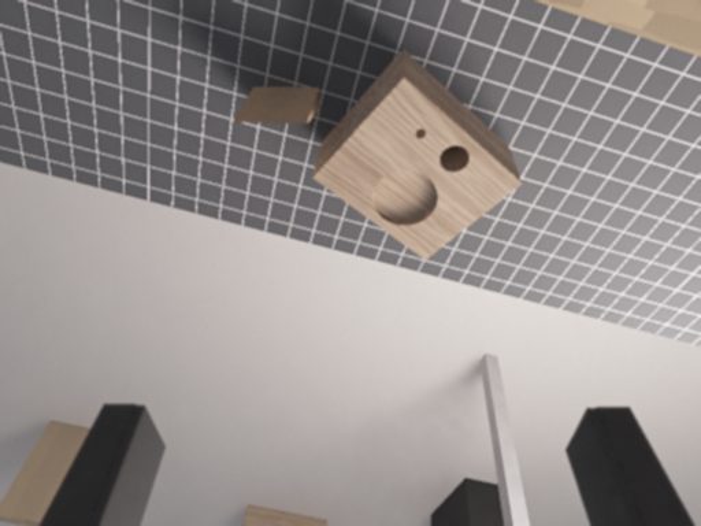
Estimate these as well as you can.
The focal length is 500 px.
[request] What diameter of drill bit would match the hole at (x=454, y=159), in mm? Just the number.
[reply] 20
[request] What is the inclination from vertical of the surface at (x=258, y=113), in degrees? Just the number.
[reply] 0
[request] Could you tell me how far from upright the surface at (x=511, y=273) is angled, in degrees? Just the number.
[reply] 90
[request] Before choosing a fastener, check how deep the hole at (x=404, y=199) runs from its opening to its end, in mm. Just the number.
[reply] 7
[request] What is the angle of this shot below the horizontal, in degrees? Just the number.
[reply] 49
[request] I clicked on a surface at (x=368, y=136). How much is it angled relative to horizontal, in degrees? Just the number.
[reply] 0
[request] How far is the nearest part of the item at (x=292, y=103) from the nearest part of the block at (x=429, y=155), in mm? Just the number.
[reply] 18
